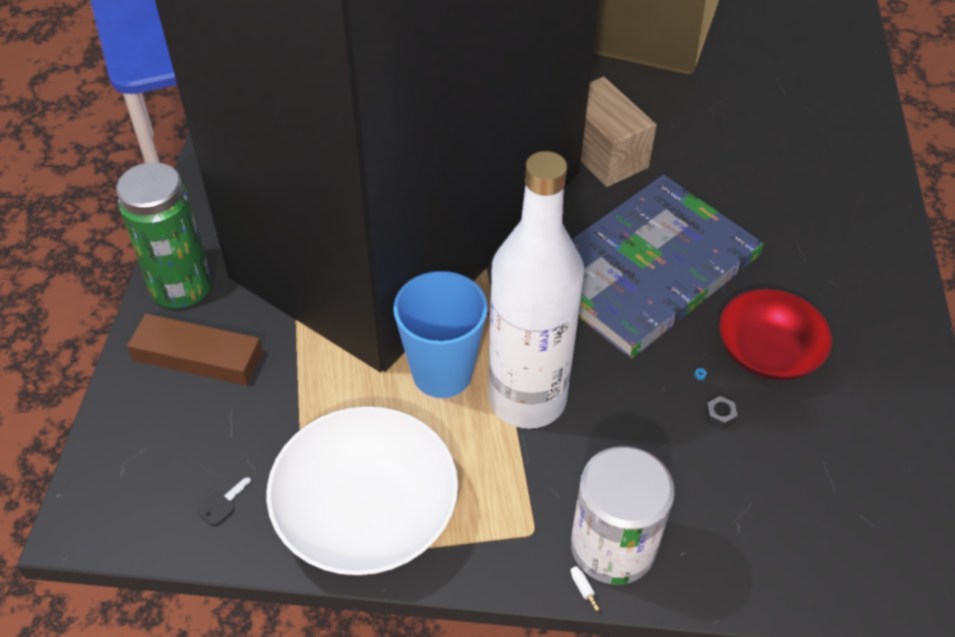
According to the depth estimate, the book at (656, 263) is 1110 mm from the camera.
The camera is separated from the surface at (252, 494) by 958 mm.
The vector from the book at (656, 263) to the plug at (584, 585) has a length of 367 mm.
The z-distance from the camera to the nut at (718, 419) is 997 mm.
